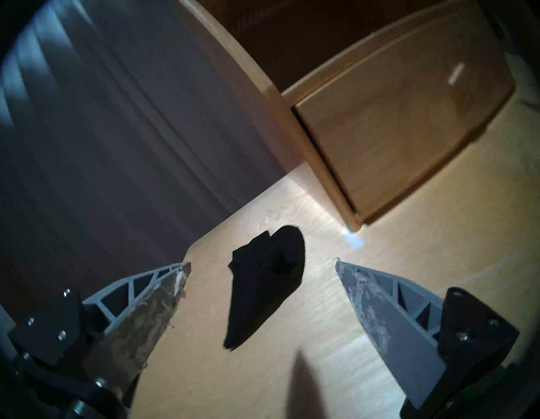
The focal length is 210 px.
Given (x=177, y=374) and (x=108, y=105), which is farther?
(x=108, y=105)

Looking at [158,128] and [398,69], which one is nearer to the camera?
[398,69]

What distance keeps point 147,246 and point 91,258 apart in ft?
1.284

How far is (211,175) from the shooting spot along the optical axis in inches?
41.53

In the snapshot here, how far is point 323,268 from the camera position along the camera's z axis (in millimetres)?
224

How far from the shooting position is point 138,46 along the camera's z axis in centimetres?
83.2

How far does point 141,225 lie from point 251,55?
1009 millimetres

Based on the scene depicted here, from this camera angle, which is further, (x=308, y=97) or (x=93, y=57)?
(x=93, y=57)

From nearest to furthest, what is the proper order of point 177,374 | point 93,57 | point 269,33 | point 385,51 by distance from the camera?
point 385,51
point 177,374
point 269,33
point 93,57

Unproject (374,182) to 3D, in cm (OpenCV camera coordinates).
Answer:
(11.4, -2.7, 21.2)

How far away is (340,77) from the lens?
0.563 ft

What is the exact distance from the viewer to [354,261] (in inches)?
8.07

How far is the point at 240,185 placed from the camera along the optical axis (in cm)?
108.9

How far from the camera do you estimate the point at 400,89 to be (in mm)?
179

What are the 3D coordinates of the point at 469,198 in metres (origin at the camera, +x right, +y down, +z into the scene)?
(0.195, -0.009, 0.165)

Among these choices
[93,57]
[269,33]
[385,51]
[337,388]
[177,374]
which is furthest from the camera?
[93,57]

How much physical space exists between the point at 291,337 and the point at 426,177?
0.230 m

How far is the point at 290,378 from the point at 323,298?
0.251 ft

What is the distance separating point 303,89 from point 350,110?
0.157 ft

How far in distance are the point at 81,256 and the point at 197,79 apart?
121.9cm

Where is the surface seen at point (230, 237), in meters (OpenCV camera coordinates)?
(-0.083, 0.065, 0.459)

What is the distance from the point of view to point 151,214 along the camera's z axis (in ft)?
3.501

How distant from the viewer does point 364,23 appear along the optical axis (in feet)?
1.398
